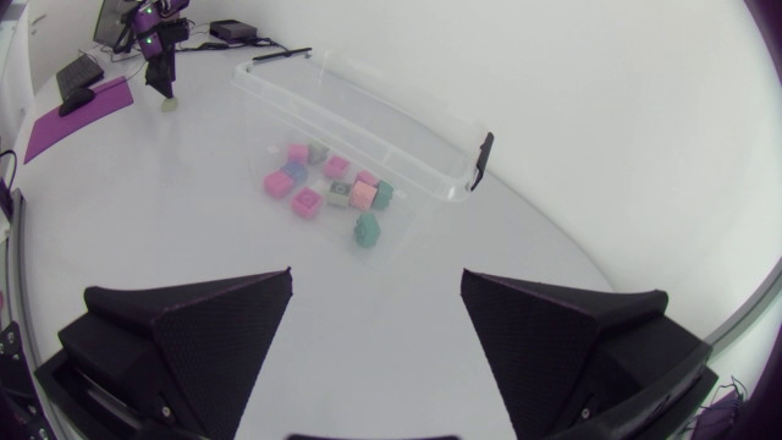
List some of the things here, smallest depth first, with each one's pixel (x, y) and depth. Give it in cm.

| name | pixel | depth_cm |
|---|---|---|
| teal cube | [381, 201] | 26.6 |
| pink cube | [336, 166] | 26.6 |
| pink cube | [362, 196] | 27.6 |
| pink cube | [297, 153] | 28.3 |
| gray green cube | [339, 194] | 29.6 |
| blue cube | [296, 171] | 30.8 |
| teal cube | [367, 230] | 31.2 |
| pink cube | [307, 202] | 34.0 |
| pink cube | [279, 183] | 34.4 |
| clear plastic bin | [431, 154] | 39.0 |

